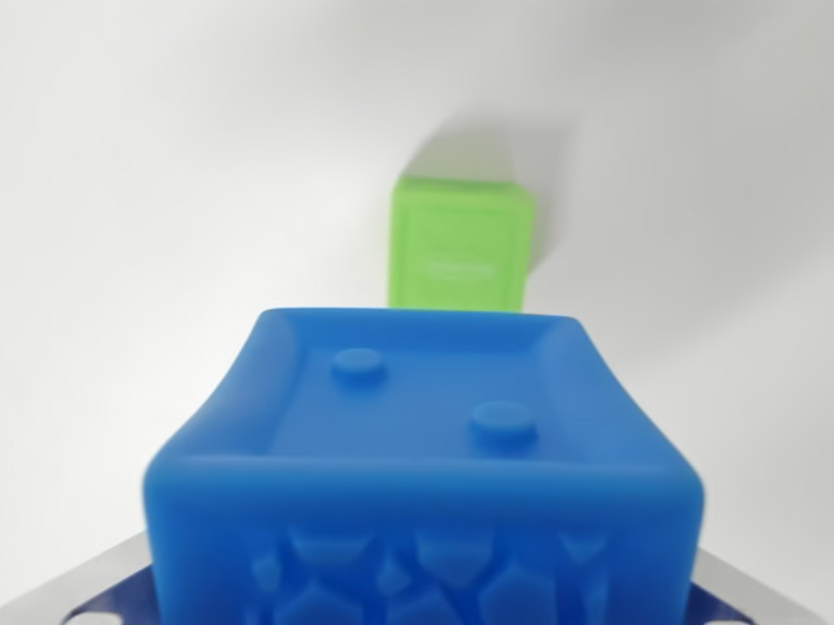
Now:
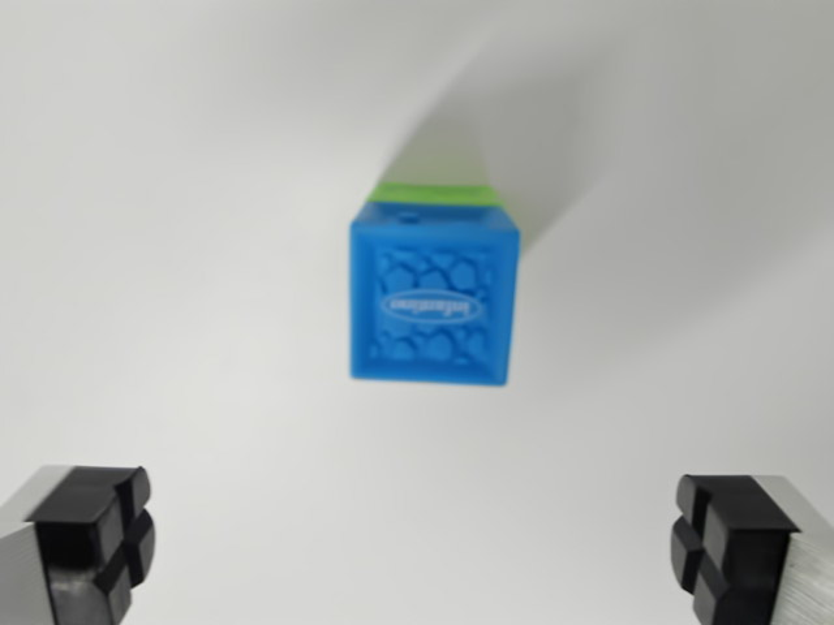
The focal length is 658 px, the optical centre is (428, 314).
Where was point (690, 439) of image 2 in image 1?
[709, 450]
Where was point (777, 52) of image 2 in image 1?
[815, 56]
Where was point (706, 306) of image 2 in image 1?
[732, 314]
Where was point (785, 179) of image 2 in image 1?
[818, 186]
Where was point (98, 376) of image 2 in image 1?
[100, 368]
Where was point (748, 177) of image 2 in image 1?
[781, 183]
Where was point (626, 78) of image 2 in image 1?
[660, 77]
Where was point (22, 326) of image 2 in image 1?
[23, 313]
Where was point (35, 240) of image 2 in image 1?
[40, 223]
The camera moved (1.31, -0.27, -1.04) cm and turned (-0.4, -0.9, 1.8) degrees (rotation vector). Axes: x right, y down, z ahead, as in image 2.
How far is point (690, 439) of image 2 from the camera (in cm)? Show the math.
Match in image 1: (709, 450)
Lens distortion: small
Without the rotation = (709, 450) rotated by (0.4, 0.9, -1.8) degrees = (725, 437)
Shift in x = 725 - 690 = 35 px
Pixels from centre = 725 - 428 = 297 px
Depth = (focal length * move right - pixels from centre * move ahead) / shift = (658 * 1.31 - 297 * (-1.04)) / 35 = (861.98 - (-308.88)) / 35 = 1170.86 / 35 = 33.5 cm
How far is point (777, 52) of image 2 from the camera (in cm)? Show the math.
Match in image 1: (815, 56)
Lens distortion: small
Without the rotation = (815, 56) rotated by (0.4, 0.9, -1.8) degrees = (822, 36)
Shift in x = 822 - 777 = 45 px
Pixels from centre = 822 - 428 = 394 px
Depth = (focal length * move right - pixels from centre * move ahead) / shift = (658 * 1.31 - 394 * (-1.04)) / 45 = (861.98 - (-409.76)) / 45 = 1271.74 / 45 = 28.3 cm
